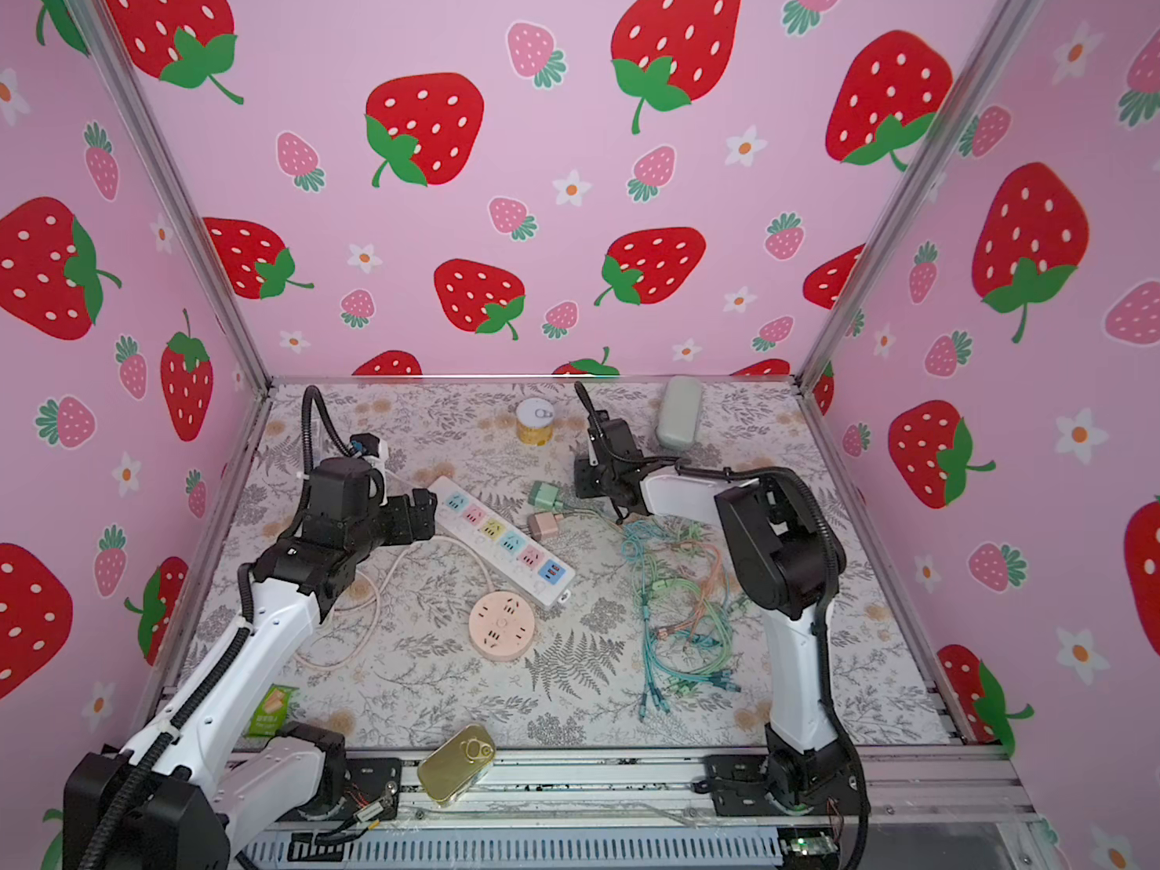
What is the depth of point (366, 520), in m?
0.688
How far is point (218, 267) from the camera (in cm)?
104.8
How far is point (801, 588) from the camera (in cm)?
57.1
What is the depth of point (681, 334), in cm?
119.4
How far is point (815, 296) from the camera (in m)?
1.122
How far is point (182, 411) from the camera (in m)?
0.981
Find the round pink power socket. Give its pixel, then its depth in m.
(502, 625), 0.873 m
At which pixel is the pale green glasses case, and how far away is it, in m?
(680, 405), 1.162 m
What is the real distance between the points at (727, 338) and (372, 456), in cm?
82.7
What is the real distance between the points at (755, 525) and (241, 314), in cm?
101.0
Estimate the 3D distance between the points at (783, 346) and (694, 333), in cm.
19.7
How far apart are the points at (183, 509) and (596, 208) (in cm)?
89.8
